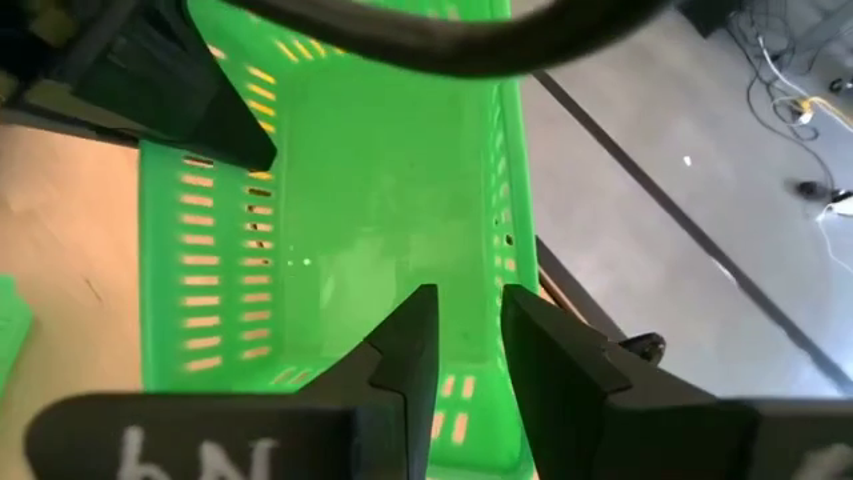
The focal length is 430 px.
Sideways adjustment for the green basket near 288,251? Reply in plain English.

The TCP must translate sideways to align with the green basket near 288,251, by 0.080 metres to the left.

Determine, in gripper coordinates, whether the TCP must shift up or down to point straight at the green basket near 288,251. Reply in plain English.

For pointing at the green basket near 288,251, the required vertical shift in the tool frame is down.

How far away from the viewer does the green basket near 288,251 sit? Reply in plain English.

From the viewpoint of this photo, the green basket near 288,251 is 0.224 metres away.

